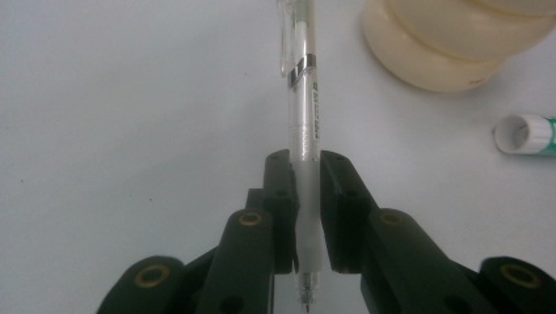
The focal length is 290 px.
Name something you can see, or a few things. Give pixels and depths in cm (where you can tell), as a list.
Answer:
- cream ribbed pot (451,38): 15.2 cm
- clear pen (304,111)

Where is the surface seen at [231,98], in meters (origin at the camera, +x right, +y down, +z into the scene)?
(-0.029, -0.036, 0.173)

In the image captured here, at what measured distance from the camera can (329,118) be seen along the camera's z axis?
17.9cm

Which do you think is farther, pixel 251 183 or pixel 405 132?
pixel 405 132

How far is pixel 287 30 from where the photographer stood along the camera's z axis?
0.098 m

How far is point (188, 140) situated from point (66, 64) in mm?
87

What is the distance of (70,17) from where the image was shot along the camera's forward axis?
7.00 inches

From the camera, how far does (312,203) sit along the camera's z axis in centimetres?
8.8

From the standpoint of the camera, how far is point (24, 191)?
0.139 metres

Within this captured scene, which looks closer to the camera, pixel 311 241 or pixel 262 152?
pixel 311 241

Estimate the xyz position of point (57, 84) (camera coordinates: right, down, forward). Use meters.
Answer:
(-0.126, -0.042, 0.161)

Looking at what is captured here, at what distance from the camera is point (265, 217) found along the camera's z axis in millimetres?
71

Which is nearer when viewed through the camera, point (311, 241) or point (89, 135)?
point (311, 241)

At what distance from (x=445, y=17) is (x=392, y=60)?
0.133ft

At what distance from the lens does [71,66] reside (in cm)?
16.6

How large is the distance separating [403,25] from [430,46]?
0.067 ft

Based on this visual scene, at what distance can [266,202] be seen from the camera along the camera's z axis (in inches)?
3.03

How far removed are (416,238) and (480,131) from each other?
0.171 metres
